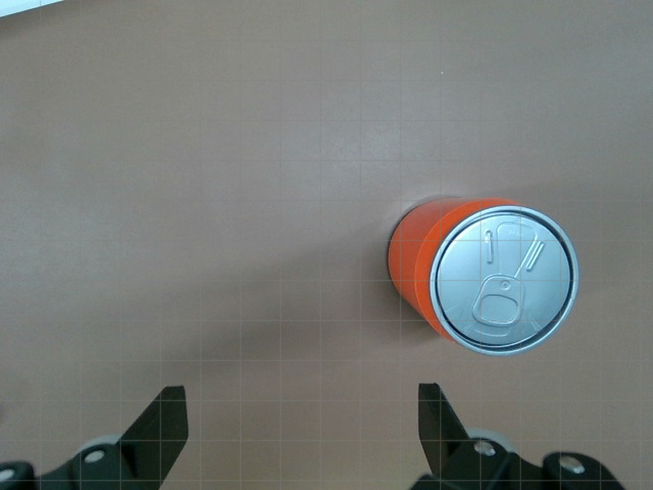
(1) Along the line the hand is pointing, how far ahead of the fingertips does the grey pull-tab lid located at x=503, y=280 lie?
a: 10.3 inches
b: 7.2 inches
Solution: a
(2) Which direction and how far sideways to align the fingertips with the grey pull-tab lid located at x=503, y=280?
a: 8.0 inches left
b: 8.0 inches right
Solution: b
